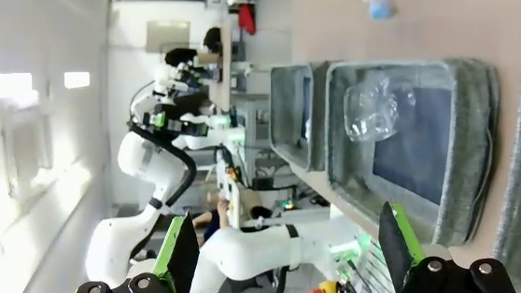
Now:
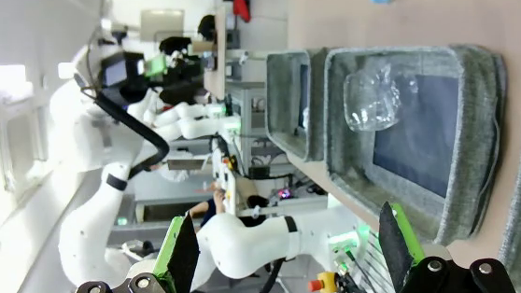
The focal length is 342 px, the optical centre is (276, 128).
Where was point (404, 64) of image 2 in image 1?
[402, 77]
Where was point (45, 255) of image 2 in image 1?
[48, 262]
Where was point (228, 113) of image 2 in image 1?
[232, 124]
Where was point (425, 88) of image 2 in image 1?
[422, 100]
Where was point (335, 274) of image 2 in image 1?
[337, 283]
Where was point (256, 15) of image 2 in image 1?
[261, 28]
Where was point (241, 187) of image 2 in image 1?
[245, 198]
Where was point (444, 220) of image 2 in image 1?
[439, 227]
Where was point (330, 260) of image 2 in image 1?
[332, 269]
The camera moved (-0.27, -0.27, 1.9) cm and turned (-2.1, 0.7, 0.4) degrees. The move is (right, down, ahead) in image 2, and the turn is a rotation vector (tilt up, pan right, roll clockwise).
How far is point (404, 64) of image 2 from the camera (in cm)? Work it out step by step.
In image 1: (402, 77)
Lens distortion: too large to triangulate
Depth: about 46.2 cm
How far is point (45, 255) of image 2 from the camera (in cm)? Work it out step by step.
In image 1: (48, 262)
Lens distortion: too large to triangulate
Depth: about 261.8 cm
